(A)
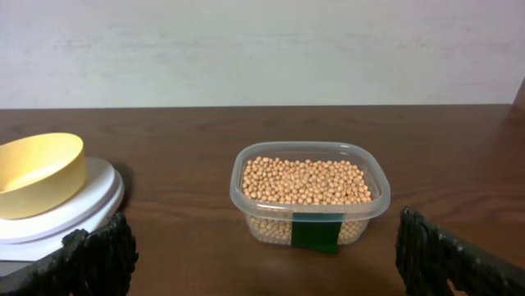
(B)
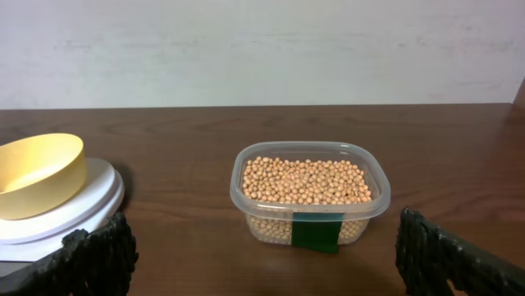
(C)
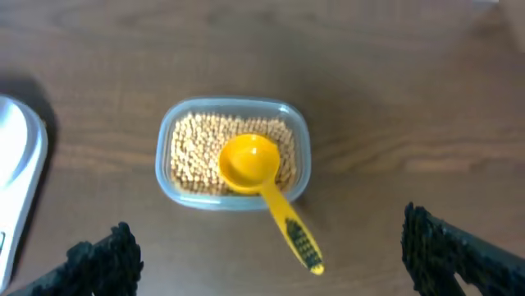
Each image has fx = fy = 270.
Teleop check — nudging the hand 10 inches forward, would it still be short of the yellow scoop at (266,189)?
no
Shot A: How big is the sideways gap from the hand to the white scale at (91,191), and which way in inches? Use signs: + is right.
-8.0
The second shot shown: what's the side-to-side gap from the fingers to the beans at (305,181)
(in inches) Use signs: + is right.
+2.0
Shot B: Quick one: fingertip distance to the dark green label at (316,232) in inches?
7.4
